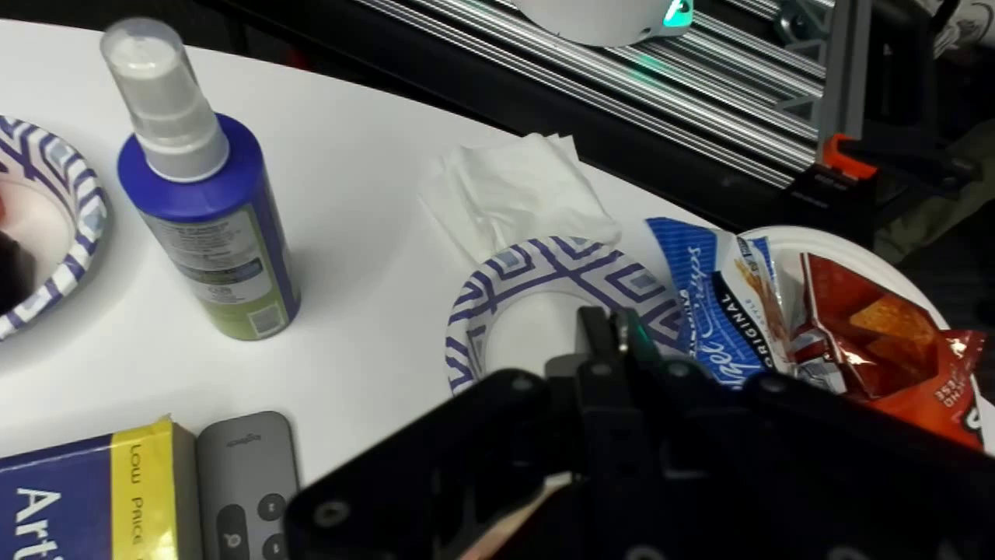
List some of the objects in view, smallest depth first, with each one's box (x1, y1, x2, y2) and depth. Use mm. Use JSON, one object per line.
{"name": "blue spray bottle", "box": [101, 18, 300, 340], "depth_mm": 209}
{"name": "blue and yellow book", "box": [0, 418, 202, 560], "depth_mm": 245}
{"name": "gray remote control", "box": [196, 411, 298, 560], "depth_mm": 290}
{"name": "blue chip bag", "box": [648, 218, 794, 389], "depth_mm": 300}
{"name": "patterned paper bowl", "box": [0, 115, 107, 341], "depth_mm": 334}
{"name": "red chip bag", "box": [793, 254, 985, 449], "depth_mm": 358}
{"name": "patterned paper plate", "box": [445, 236, 680, 394], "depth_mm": 371}
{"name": "white napkin", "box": [421, 134, 620, 264], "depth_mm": 388}

